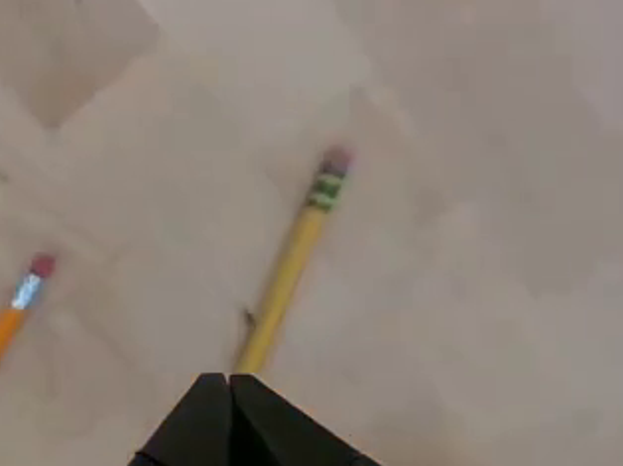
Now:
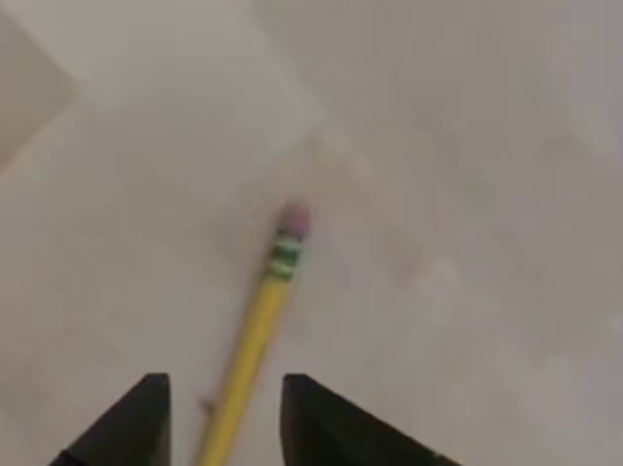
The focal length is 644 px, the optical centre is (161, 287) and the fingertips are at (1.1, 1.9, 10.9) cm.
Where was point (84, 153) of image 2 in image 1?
[161, 91]
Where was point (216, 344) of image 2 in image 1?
[261, 262]
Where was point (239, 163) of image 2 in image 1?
[293, 107]
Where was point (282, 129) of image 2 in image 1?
[333, 83]
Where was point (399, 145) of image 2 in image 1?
[433, 102]
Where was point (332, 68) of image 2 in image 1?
[380, 32]
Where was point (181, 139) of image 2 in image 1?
[245, 84]
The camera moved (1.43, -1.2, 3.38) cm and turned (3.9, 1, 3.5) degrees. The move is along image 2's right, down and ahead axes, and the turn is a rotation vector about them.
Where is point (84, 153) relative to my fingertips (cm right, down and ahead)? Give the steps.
Match in image 1: (161, 91)
Lens distortion: small
With the camera's turn undone = (161, 91) rotated by (-3.9, -1, -3.5) degrees = (139, 139)
Shift in x = 139 − 84 = 55 px
Pixels from centre = 139 − 161 = -22 px
Depth = (focal length × move right − pixels from centre × move ahead) / shift = (644 × 1.43 − (-22) × 3.38) / 55 = (920.92 − (-74.36)) / 55 = 995.28 / 55 = 18.1 cm
Right of the camera = (x − centre x) × depth / focal length = (84 − 161) × 18.1 / 644 = -2.2 cm
Down from the camera = (y − centre y) × depth / focal length = (153 − 287) × 18.1 / 644 = -3.8 cm
From the fingertips = (right, down, depth) − fingertips = (-2.2, -3.8, 18.1) − (1.1, 1.9, 10.9) = (-3.3, -5.7, 7.2) cm
If I closed now, would that point be between the fingertips? no
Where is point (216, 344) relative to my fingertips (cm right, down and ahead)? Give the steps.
Match in image 1: (261, 262)
Lens distortion: small
With the camera's turn undone = (261, 262) rotated by (-3.9, -1, -3.5) degrees = (249, 300)
Shift in y = 300 − 344 = -44 px
Pixels from centre = 300 − 287 = 13 px
Depth = (focal length × move down − pixels from centre × move ahead) / shift = (644 × (-1.2) − 13 × 3.38) / (-44) = (-772.8 − 43.94) / (-44) = -816.74 / (-44) = 18.6 cm
Right of the camera = (x − centre x) × depth / focal length = (216 − 161) × 18.6 / 644 = 1.6 cm
Down from the camera = (y − centre y) × depth / focal length = (344 − 287) × 18.6 / 644 = 1.6 cm
From the fingertips = (right, down, depth) − fingertips = (1.6, 1.6, 18.6) − (1.1, 1.9, 10.9) = (0.5, -0.3, 7.7) cm
If I closed now, would that point be between the fingertips? no
